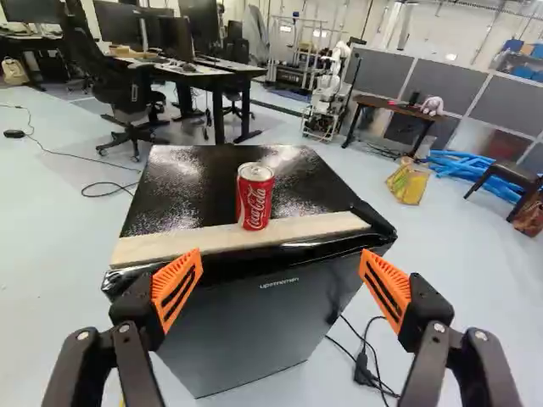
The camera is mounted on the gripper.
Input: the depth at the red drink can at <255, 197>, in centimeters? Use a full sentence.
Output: From the lens, the red drink can at <255, 197> is about 30.9 centimeters away.
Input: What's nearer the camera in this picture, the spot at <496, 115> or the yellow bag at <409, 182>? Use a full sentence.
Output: Looking at the spot at <496, 115> and the yellow bag at <409, 182>, the camera sits closer to the yellow bag at <409, 182>.
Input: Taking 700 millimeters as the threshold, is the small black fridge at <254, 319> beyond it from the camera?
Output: nope
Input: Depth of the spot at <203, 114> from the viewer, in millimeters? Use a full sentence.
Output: Relative to the camera, the spot at <203, 114> sits at a depth of 3241 millimeters.
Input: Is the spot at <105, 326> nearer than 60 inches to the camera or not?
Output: yep
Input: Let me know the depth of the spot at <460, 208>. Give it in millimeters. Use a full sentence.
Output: The camera sees the spot at <460, 208> at a depth of 2099 millimeters.
